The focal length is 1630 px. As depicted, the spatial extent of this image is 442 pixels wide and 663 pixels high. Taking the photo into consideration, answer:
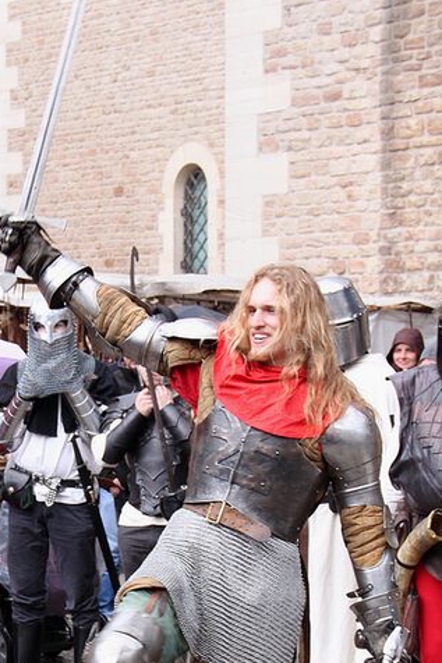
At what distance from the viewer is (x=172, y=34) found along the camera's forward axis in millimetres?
16226

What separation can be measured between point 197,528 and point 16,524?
3462 millimetres

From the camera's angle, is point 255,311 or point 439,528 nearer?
point 255,311

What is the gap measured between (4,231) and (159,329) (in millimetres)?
532

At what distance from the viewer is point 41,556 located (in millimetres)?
7196

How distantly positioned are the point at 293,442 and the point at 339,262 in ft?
28.5

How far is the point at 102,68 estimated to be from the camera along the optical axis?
17.1 metres

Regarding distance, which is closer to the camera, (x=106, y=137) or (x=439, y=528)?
(x=439, y=528)

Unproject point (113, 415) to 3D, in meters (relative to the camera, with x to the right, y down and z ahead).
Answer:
(-0.46, 0.36, 7.05)

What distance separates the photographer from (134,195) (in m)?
16.8

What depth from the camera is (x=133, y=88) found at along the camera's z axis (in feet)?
54.8

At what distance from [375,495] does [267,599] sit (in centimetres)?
40

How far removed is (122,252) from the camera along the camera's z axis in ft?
55.7

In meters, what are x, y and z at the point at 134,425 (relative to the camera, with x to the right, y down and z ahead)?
(-0.35, 0.38, 6.63)

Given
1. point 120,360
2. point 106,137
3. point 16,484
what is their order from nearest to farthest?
1. point 16,484
2. point 120,360
3. point 106,137

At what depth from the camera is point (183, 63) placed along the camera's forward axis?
1612 centimetres

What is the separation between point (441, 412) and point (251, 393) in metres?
1.61

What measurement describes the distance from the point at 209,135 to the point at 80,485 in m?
9.07

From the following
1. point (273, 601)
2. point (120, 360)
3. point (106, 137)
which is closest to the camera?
point (273, 601)

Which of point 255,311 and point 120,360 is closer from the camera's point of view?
point 255,311

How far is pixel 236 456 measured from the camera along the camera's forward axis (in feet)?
12.8

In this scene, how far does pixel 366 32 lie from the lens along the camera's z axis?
12076mm

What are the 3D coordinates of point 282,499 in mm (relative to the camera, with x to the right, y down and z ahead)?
(147, 401, 3889)
